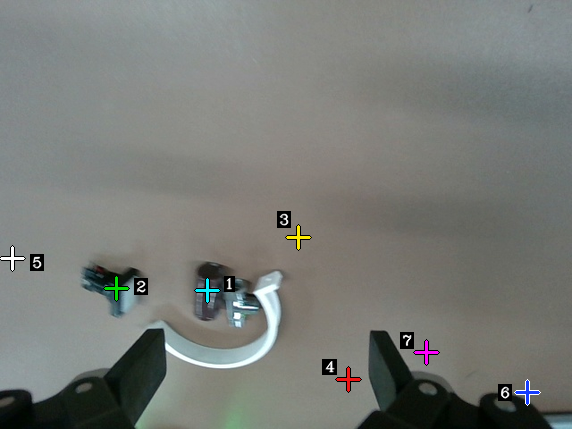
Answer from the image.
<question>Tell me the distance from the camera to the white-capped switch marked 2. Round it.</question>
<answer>About 38 cm</answer>
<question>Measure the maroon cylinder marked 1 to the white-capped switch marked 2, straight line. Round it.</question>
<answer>About 10 cm</answer>
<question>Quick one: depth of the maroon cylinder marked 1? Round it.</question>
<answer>About 37 cm</answer>
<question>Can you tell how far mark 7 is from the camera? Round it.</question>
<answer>About 41 cm</answer>
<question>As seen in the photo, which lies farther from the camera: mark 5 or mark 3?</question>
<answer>Mark 5</answer>
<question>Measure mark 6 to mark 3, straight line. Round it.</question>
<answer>About 35 cm</answer>
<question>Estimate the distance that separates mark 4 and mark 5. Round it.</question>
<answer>About 44 cm</answer>
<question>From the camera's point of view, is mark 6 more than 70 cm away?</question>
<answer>No</answer>
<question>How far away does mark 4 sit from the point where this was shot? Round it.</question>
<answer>About 44 cm</answer>
